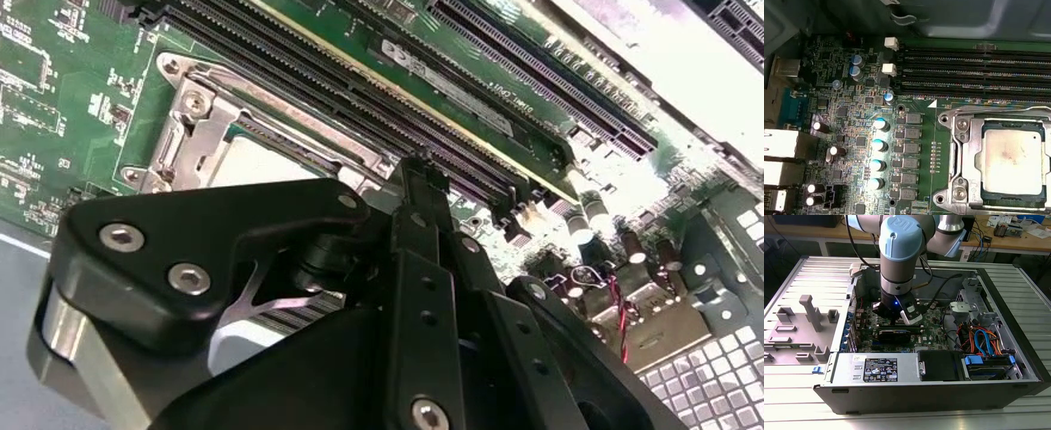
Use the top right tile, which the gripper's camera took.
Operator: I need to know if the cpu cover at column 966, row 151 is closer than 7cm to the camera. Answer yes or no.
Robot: No
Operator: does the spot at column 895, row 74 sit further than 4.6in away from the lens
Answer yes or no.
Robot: Yes
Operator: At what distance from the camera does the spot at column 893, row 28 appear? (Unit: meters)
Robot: Close to 0.205m.
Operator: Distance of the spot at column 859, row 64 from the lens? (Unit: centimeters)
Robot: Roughly 20.4cm.
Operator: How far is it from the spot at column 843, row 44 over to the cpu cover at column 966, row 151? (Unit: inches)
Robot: roughly 4.9in
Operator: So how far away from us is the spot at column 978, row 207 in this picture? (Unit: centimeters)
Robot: Depth: 17.2cm.
